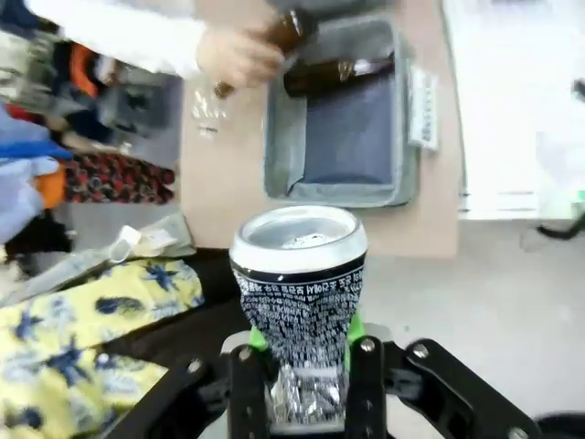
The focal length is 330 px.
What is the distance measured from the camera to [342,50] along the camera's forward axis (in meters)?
0.512

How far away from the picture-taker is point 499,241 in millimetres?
1136

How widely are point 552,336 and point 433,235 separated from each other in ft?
3.532

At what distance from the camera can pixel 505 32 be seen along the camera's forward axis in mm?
480

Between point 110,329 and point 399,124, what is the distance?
22.00 inches

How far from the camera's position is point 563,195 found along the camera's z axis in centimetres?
43.9

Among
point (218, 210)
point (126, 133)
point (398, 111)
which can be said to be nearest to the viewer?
point (398, 111)

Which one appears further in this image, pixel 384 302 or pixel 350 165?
pixel 384 302

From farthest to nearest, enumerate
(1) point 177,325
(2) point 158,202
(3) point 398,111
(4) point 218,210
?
1. (2) point 158,202
2. (4) point 218,210
3. (1) point 177,325
4. (3) point 398,111

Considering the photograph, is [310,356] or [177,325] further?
[177,325]

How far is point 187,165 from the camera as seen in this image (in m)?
0.746

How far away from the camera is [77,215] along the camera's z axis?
3.017 m

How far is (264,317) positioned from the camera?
0.106 meters

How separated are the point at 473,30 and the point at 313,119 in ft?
1.283

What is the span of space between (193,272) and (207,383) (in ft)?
2.117

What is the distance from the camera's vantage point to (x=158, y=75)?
6.870 feet

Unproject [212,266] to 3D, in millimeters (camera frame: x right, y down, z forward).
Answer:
(-186, 98, 751)

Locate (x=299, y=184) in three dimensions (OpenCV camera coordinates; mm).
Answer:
(12, -69, 567)

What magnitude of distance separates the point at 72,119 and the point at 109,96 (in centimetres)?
54.9

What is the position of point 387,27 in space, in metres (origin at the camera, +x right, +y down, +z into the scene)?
(0.143, -0.297, 0.426)

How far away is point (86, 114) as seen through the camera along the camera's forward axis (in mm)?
2098

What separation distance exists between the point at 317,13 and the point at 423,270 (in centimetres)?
111.0

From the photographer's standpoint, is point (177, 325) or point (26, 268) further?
point (26, 268)
